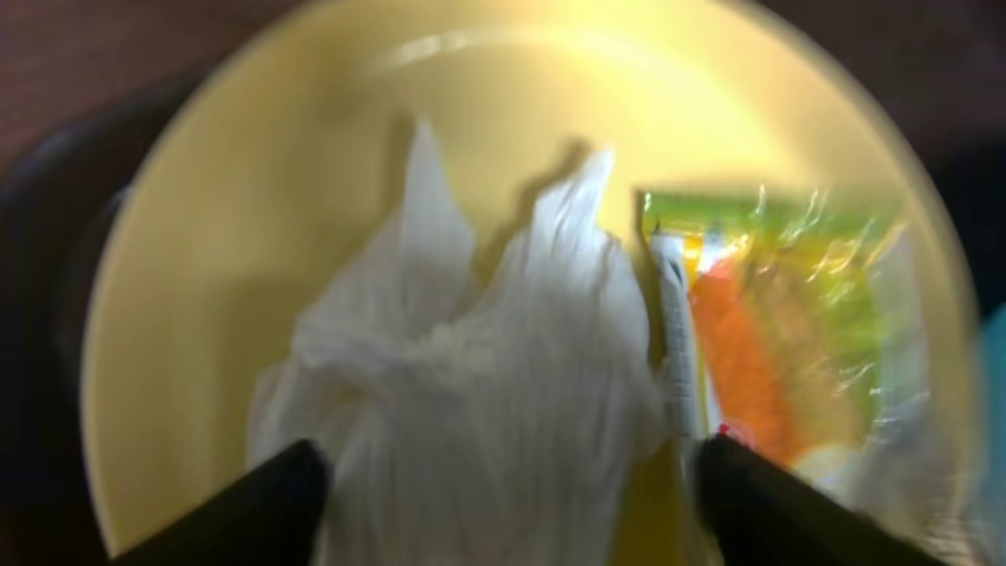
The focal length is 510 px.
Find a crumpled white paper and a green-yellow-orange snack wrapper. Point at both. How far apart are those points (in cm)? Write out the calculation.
Crumpled white paper: at (472, 378), depth ≈ 10.1 cm
Green-yellow-orange snack wrapper: at (771, 330), depth ≈ 11.9 cm
Gap across the image ≈ 6.9 cm
Depth gap = 11.9 - 10.1 = 1.8 cm
Total distance = √(gap across the image² + depth gap²) = √(6.9² + 1.8²) = 7.1 cm
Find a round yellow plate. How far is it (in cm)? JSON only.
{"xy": [236, 205], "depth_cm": 12.0}
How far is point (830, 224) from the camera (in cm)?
12.7
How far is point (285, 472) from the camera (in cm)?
8.0
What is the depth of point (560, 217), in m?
0.12
